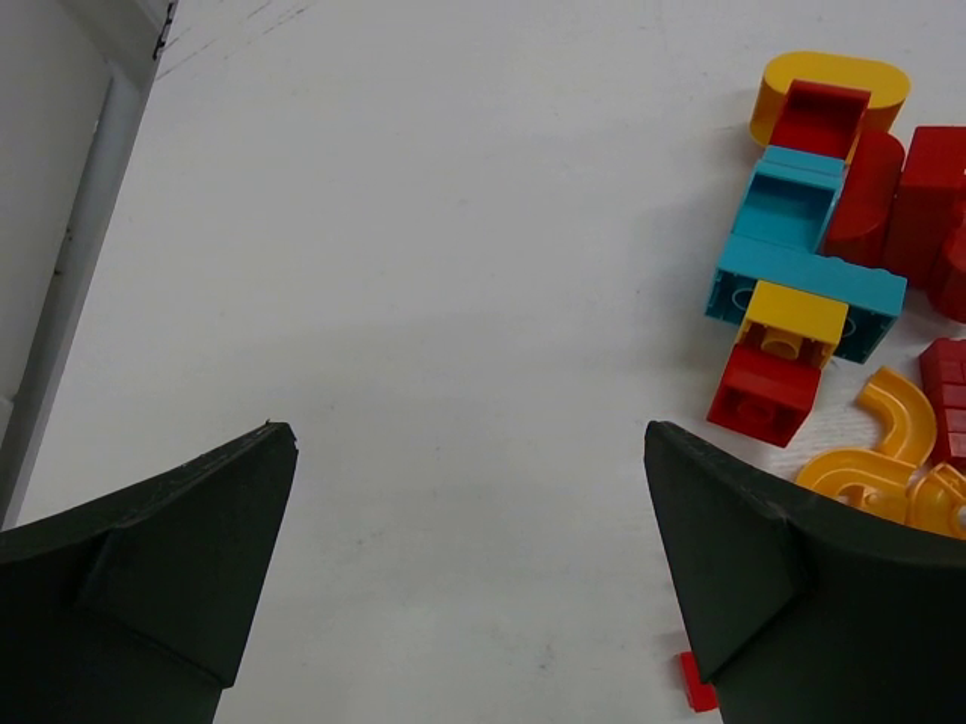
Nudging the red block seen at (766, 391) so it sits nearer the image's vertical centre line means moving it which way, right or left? Left
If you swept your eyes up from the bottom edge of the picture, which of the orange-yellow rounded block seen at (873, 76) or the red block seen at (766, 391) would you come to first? The red block
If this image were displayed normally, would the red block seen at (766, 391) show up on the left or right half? Right
